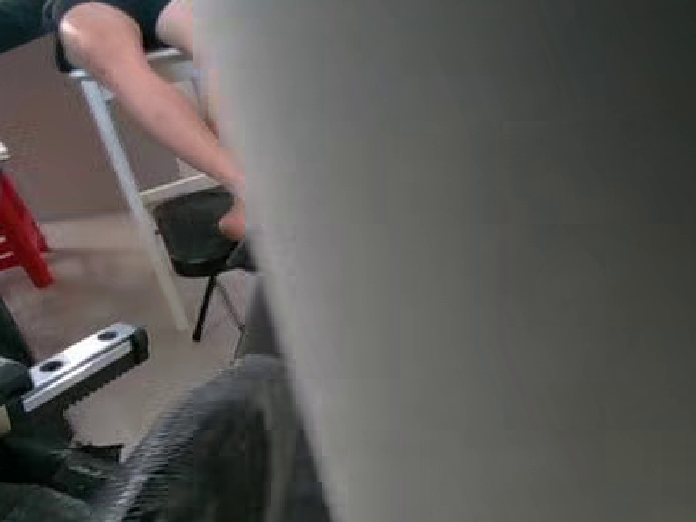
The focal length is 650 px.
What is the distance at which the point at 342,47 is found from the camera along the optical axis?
43 mm

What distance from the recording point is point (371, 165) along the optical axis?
0.150 ft

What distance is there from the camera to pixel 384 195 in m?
0.046

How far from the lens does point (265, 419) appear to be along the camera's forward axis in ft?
0.263

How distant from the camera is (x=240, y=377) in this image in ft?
0.276

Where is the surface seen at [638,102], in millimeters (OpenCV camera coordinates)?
(18, -10, 40)

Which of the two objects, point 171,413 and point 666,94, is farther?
point 171,413

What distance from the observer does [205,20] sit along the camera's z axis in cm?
5.1

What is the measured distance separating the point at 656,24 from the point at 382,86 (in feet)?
0.056

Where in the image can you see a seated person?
[126,12]

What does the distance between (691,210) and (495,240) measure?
0.013 metres

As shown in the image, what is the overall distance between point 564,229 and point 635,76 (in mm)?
10

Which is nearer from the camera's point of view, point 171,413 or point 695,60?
point 695,60

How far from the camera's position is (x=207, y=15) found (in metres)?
0.051

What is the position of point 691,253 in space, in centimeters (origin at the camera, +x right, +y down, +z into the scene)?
(2.3, 0.0, 4.3)

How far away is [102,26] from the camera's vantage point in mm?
1017
